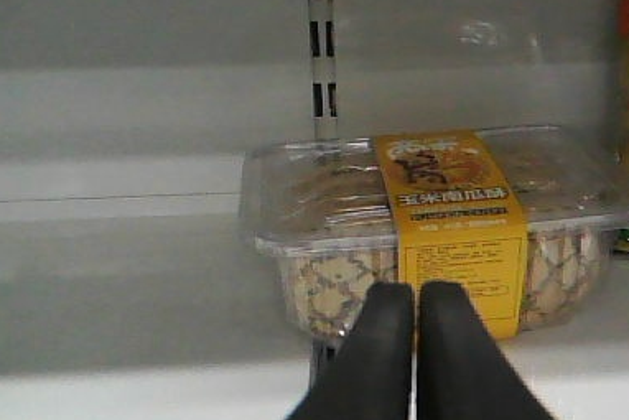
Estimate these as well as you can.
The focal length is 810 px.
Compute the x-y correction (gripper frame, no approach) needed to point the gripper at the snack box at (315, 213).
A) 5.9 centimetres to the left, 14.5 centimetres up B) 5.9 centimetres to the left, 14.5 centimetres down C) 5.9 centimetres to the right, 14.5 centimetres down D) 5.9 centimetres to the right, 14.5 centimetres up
B

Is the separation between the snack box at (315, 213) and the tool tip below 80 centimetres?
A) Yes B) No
A

